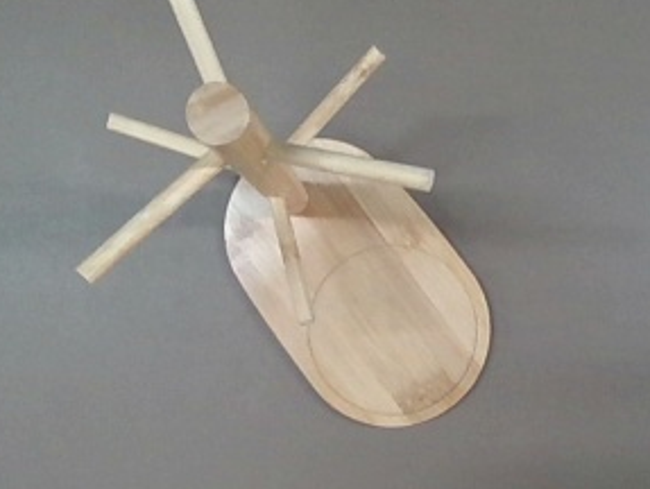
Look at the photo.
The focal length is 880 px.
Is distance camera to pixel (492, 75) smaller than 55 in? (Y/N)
Y

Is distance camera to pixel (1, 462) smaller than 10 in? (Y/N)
N

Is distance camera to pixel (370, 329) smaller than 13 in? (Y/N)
N

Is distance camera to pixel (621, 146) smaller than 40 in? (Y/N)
Y

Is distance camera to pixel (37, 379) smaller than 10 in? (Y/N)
N

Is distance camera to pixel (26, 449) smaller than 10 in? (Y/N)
N

